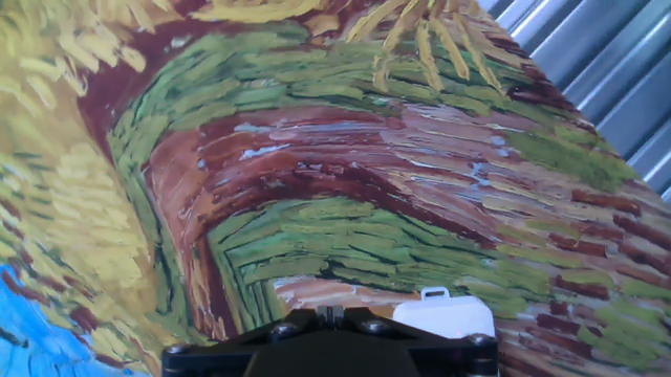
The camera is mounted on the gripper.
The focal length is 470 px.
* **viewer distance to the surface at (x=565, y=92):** 38.7 cm
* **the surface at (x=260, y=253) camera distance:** 39.2 cm
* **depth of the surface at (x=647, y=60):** 38.7 cm
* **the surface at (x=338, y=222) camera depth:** 39.0 cm
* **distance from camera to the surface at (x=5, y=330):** 39.7 cm
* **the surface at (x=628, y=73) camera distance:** 38.7 cm
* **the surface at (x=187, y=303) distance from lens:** 39.3 cm
